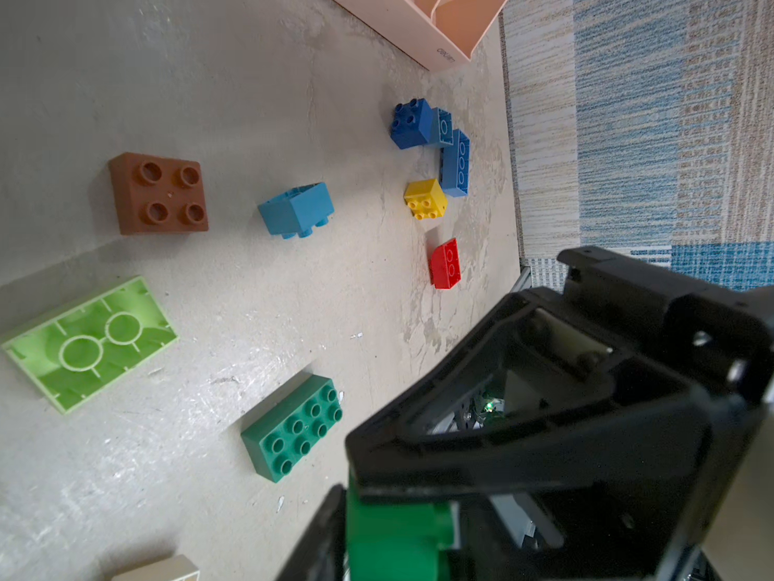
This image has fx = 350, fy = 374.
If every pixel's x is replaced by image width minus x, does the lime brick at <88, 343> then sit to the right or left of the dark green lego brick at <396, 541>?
right
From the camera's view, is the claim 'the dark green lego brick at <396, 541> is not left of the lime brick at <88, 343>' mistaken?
no
